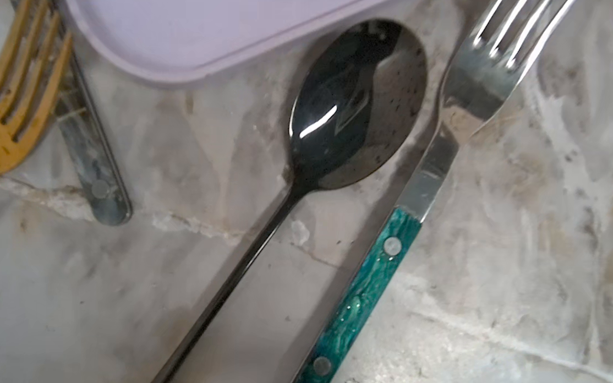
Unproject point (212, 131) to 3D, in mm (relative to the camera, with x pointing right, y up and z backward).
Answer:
(-35, 19, -139)

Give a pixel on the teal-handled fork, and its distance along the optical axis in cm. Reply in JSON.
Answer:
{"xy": [427, 183], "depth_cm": 13.9}

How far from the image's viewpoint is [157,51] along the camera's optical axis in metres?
0.14

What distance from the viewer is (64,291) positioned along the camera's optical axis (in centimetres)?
12.6

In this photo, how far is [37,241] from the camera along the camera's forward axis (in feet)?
0.42

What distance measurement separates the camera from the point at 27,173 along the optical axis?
5.14 inches

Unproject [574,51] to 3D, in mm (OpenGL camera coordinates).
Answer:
(101, 47, -156)

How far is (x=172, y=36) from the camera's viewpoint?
0.14m

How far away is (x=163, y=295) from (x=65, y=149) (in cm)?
6.0

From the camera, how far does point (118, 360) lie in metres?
0.12

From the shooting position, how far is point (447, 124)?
0.482ft

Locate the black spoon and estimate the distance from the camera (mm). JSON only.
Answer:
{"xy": [360, 102], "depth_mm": 132}

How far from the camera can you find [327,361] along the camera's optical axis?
122 mm

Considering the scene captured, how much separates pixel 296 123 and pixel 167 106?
48mm

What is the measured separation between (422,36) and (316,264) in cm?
8.9

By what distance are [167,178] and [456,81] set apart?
113 millimetres
